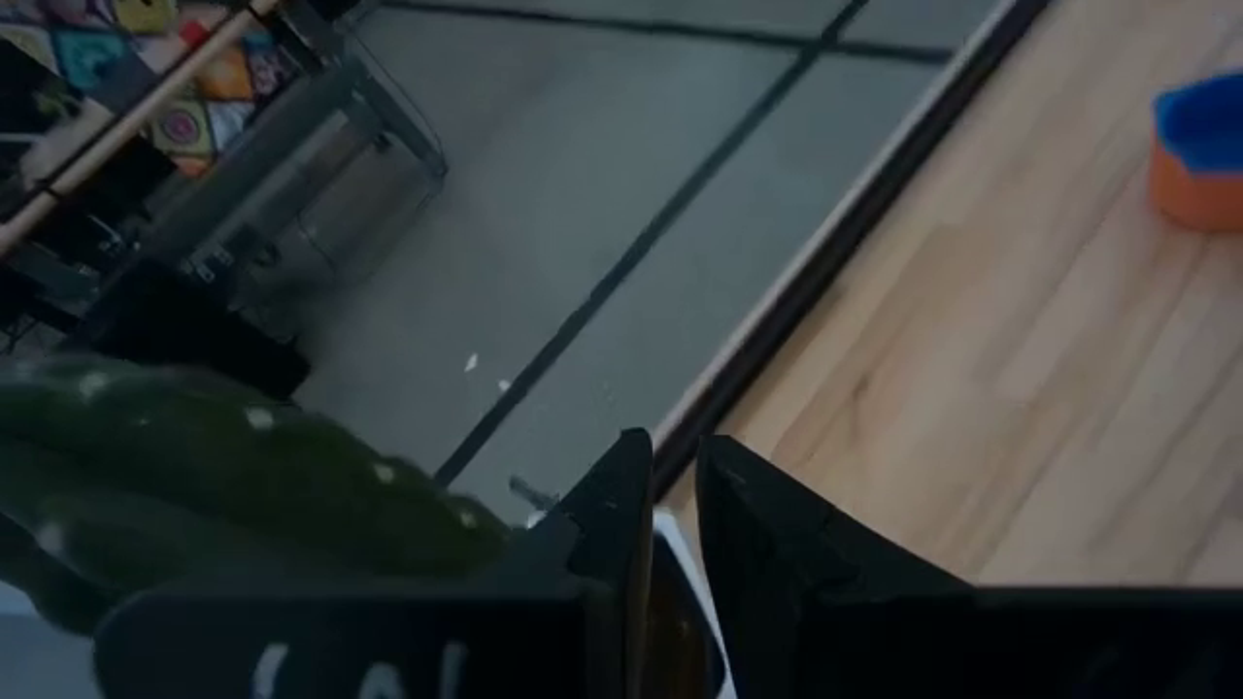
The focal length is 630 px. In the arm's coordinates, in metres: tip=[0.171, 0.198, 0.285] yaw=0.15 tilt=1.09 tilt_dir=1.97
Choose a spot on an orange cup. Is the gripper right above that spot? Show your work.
Orange cup: at (1199, 193)
Spot straight below the gripper: below the picture
Gap right in the picture ~ 0.235 m
Gap up in the picture ~ 0.245 m
Picture right, in the arm's axes = (cos(yaw), sin(yaw)) = (cos(0.15), sin(0.15)) = (0.989, 0.149)
Picture up, in the arm's axes = (-sin(yaw), cos(yaw)) = (-0.149, 0.989)
Move = gap right * picture right + gap up * picture up = 0.235 * (0.989, 0.149) + 0.245 * (-0.149, 0.989) = (0.196, 0.277) m
Goal = tip + move = (0.171, 0.198) + (0.196, 0.277) = (0.367, 0.475) m
Distance to move = sqrt(0.196**2 + 0.277**2) = 0.339 m
Lined up (within 0.02 m)? 0.339 >= 0.02, so no
